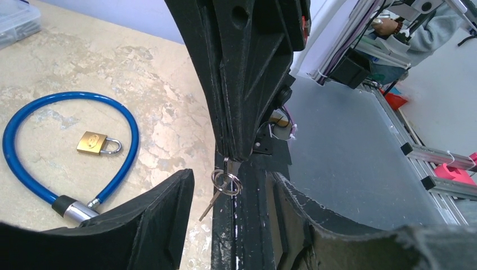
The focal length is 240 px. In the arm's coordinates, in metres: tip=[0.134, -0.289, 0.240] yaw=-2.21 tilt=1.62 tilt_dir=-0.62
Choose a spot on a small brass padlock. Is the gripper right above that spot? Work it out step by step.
Small brass padlock: at (91, 144)
Spot straight below the gripper: (229, 176)
Error right in the image ≈ -0.166 m
Error up in the image ≈ 0.165 m
Image right, in the arm's axes = (cos(yaw), sin(yaw)) = (cos(-2.21), sin(-2.21)) = (-0.597, -0.803)
Image up, in the arm's axes = (-sin(yaw), cos(yaw)) = (0.803, -0.597)
Move = error right · image right + error up · image up = -0.166 · (-0.597, -0.803) + 0.165 · (0.803, -0.597) = (0.232, 0.035) m
New position = tip + move = (0.134, -0.289) + (0.232, 0.035) = (0.366, -0.254) m
Length of the move = √(0.232² + 0.035²) = 0.235 m
Lined up (within 0.02 m)? 0.235 ≥ 0.02, so no
